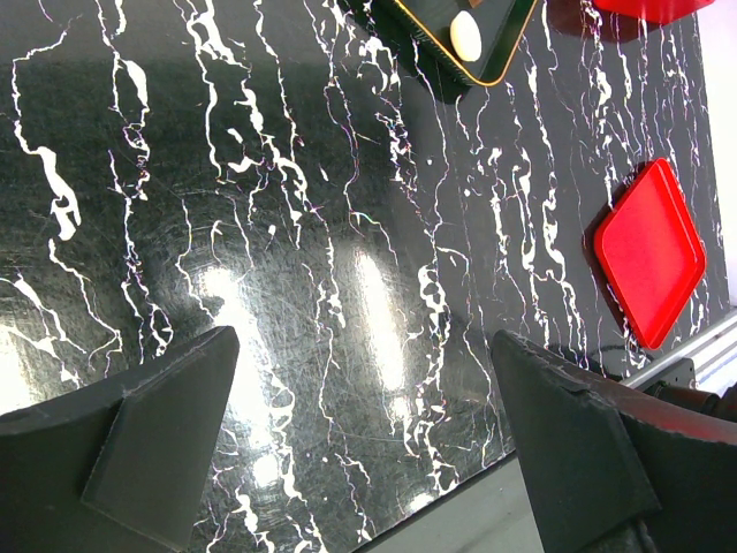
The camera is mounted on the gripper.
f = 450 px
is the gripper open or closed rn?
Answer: The gripper is open.
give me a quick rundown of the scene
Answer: A glossy black tabletop with white marble-like veins fills most of the view, with two dark gripper fingers at the bottom. A black tray with a gold rim at the top holds a cream oval piece and a brown piece. A red tray sits on the right, and part of another red object shows at the top right.
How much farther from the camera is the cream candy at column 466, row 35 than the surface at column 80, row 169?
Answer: That's about 12.6 centimeters.
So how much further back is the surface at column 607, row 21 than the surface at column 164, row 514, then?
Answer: Around 42.7 centimeters, I think.
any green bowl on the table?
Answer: No, there's no green bowl in view.
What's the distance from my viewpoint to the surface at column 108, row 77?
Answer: Somewhere near 26.5 centimeters.
